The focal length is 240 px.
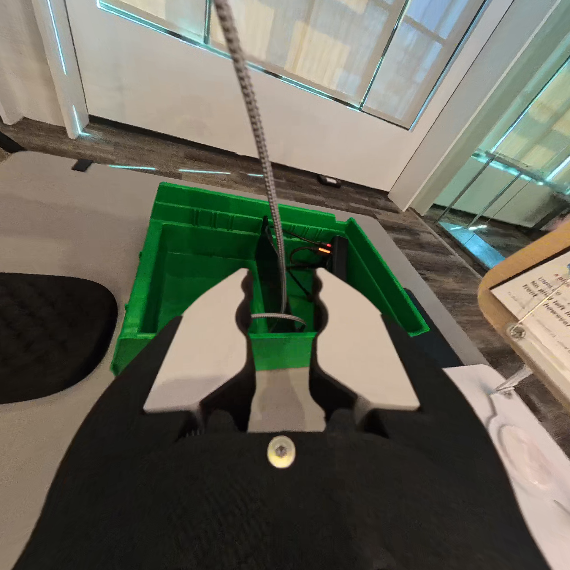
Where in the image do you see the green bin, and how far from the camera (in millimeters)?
(197, 246), 352 millimeters

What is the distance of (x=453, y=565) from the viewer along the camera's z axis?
3.7 centimetres

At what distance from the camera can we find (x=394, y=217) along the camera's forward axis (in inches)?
112.17

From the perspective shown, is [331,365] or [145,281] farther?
[145,281]

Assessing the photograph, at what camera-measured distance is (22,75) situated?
5.382 ft

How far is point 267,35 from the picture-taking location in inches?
76.85

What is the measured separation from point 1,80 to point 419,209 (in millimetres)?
4079

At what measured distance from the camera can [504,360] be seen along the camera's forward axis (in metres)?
1.600

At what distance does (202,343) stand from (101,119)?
9.817ft

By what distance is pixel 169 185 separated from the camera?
0.291m

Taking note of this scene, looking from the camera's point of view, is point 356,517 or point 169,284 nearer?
point 356,517

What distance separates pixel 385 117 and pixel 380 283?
310.0 cm

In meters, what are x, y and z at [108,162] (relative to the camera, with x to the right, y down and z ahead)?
(-1.290, -0.899, 1.751)

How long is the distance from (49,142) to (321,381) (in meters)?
2.563

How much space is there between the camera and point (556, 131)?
3.240 meters

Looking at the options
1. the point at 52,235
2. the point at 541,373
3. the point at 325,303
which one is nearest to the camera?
the point at 325,303

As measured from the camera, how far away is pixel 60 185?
0.377 metres

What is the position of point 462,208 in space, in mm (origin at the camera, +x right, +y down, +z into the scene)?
(2809, -1218, 3794)
